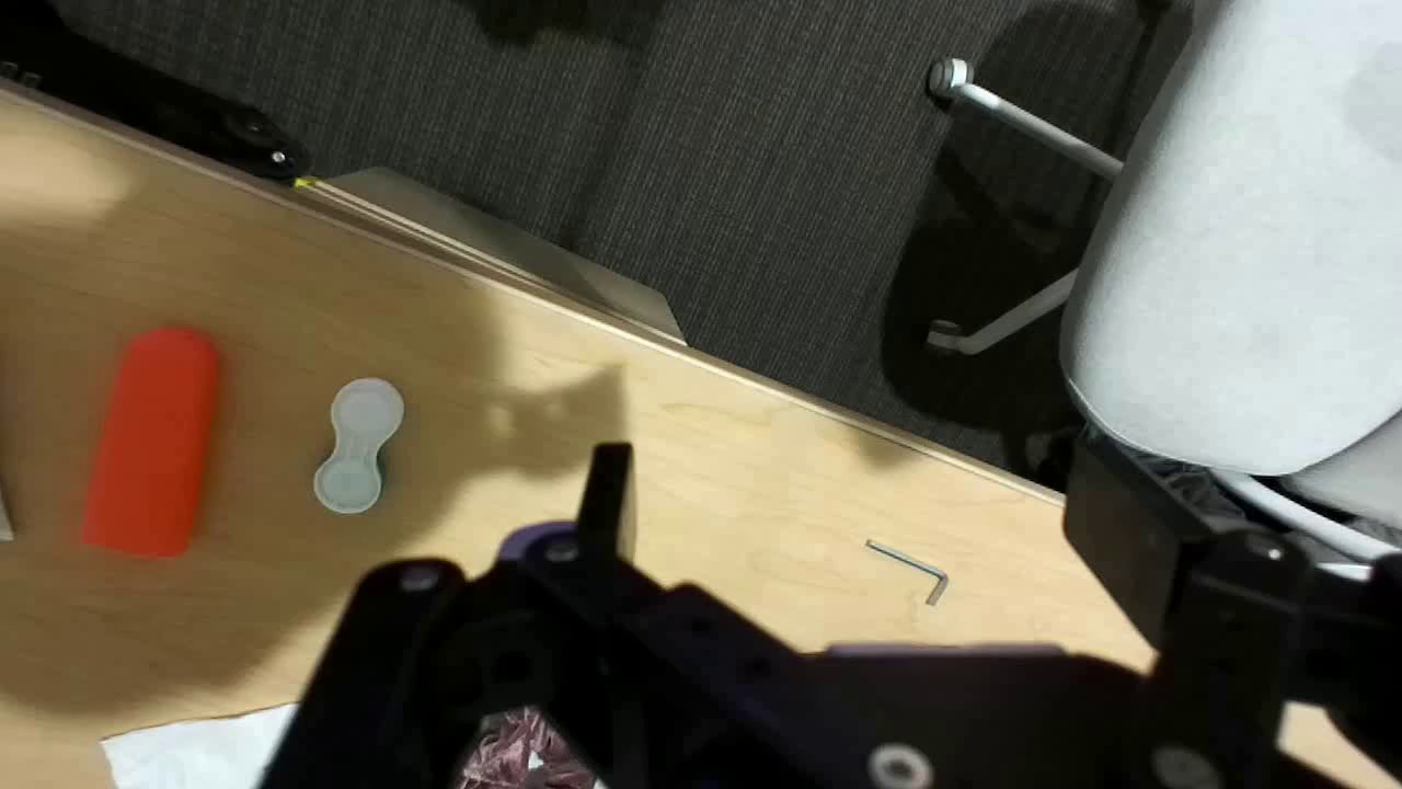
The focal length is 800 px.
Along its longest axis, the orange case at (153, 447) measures eleven centimetres.
